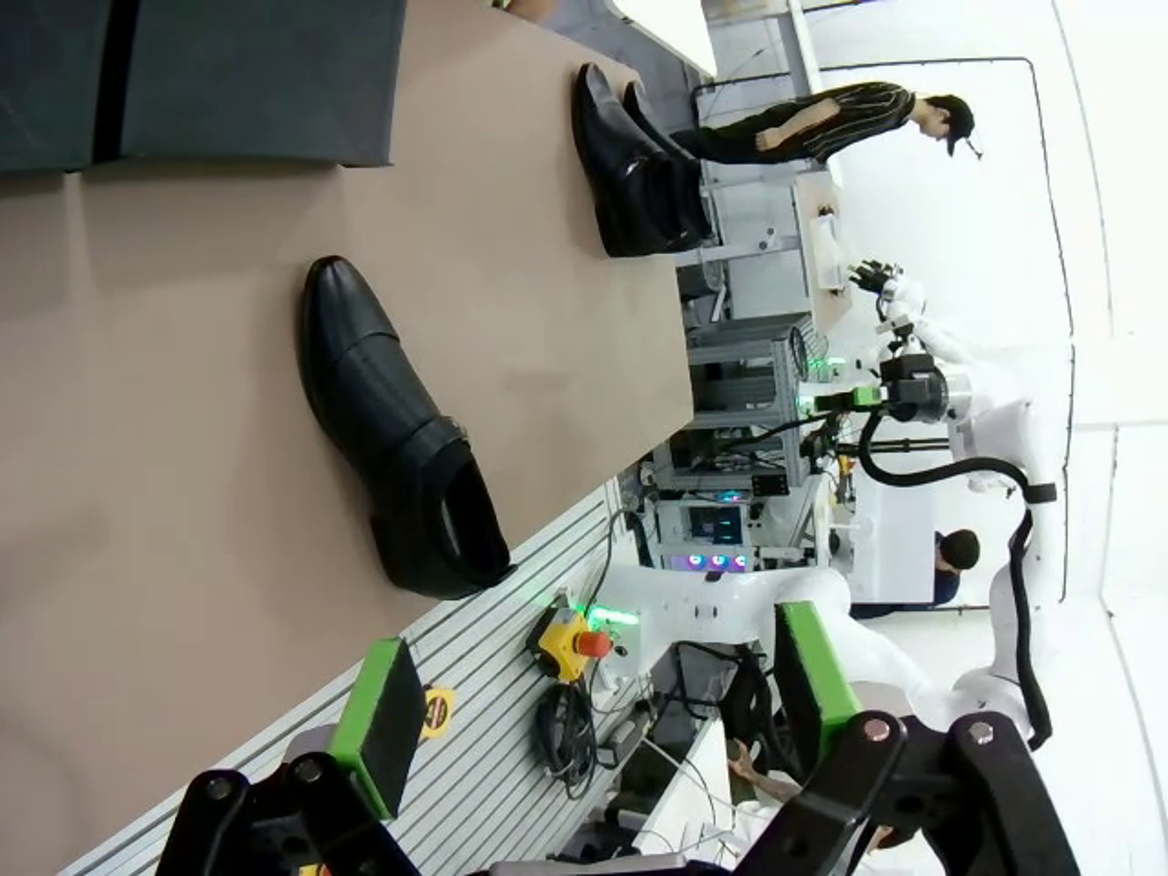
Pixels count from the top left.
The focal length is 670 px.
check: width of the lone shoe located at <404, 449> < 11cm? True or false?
true
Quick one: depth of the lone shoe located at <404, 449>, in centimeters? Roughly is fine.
Roughly 44cm.
